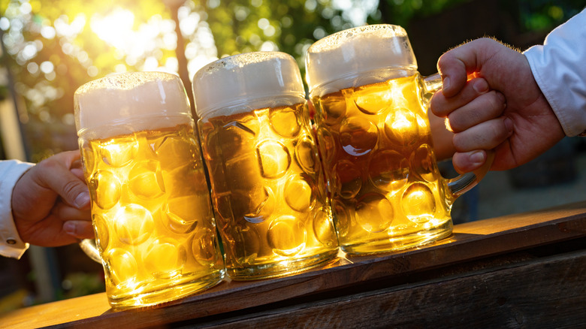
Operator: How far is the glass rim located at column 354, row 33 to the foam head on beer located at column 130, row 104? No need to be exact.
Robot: The distance is about 0.20 meters.
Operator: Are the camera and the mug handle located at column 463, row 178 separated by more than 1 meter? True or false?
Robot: false
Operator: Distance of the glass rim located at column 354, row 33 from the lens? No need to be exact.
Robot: Depth: 0.57 meters.
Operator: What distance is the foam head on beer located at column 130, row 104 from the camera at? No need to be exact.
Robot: Close to 0.55 meters.
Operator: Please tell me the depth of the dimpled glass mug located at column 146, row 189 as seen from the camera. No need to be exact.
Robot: Its depth is about 0.54 meters.
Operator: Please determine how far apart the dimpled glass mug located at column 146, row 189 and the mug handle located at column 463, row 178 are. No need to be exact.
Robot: About 0.28 meters apart.
